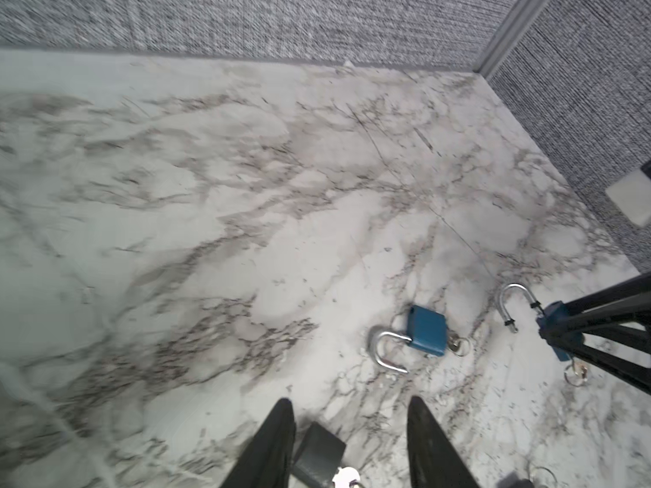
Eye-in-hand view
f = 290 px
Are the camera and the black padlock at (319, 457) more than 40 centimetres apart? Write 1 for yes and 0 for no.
0
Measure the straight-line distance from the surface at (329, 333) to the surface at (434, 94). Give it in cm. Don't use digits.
Forty-four centimetres.
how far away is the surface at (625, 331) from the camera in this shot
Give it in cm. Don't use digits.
Twenty-one centimetres.
